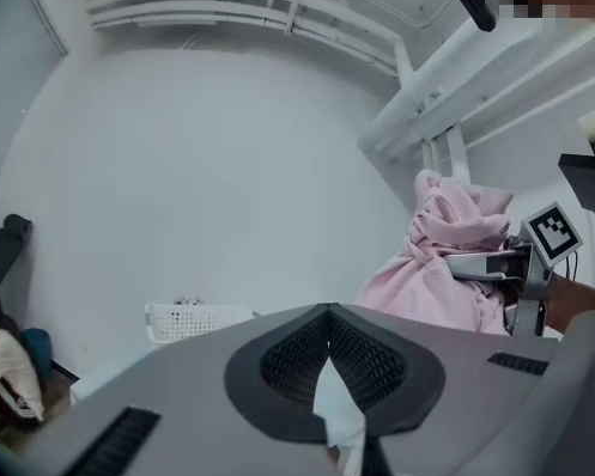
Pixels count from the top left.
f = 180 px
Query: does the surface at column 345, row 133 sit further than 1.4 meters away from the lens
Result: no
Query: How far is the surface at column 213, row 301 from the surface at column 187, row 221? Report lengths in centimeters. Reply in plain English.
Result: The surface at column 187, row 221 lies at a distance from the surface at column 213, row 301 of about 42.0 centimeters.
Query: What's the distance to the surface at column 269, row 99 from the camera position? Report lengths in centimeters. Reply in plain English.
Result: Relative to the camera, the surface at column 269, row 99 sits at a depth of 99.7 centimeters.
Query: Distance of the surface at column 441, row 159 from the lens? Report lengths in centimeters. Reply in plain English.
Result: Relative to the camera, the surface at column 441, row 159 sits at a depth of 76.4 centimeters.
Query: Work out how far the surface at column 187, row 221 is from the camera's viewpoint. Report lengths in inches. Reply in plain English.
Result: Along the camera's viewing axis, the surface at column 187, row 221 is 34.4 inches out.
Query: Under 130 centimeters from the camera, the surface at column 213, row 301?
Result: yes
